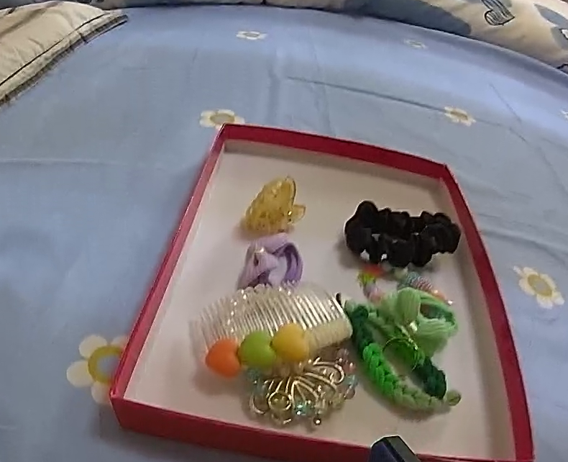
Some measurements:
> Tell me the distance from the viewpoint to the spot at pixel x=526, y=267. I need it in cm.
About 34.8 cm.
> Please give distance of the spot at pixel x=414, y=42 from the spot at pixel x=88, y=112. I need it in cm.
My estimate is 64.8 cm.
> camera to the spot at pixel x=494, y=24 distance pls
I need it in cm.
The depth is 85.2 cm.
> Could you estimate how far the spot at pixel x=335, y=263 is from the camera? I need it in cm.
Roughly 31.0 cm.
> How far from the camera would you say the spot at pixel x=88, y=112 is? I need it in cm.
About 45.4 cm.
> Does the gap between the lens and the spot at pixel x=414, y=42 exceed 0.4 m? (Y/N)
Y
